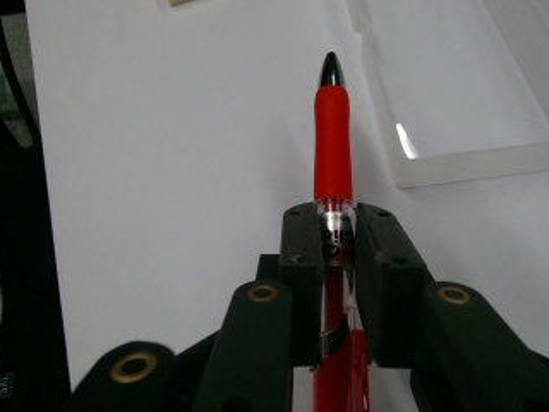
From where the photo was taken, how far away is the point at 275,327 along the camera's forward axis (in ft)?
0.196

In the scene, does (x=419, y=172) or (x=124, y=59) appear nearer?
(x=419, y=172)

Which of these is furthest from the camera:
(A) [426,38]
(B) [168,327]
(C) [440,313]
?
(A) [426,38]

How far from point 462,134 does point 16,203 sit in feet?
0.978

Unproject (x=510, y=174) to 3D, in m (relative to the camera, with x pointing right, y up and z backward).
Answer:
(0.090, 0.012, -0.136)

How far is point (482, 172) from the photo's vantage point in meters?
0.135

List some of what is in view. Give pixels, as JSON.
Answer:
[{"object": "red pen", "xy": [333, 155]}]

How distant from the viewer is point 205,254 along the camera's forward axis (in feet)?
0.459

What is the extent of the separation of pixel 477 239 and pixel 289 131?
0.086m

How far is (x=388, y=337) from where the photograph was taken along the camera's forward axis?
70 mm

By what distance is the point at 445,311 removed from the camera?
61 mm

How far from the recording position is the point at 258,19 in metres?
0.200

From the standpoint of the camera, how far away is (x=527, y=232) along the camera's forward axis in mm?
125

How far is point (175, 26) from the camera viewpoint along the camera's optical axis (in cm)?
20.6

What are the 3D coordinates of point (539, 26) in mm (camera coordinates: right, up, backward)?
(127, 86, -169)

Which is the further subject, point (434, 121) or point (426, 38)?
point (426, 38)

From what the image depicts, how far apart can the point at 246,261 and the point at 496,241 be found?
0.089 m

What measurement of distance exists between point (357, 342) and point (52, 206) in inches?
5.42
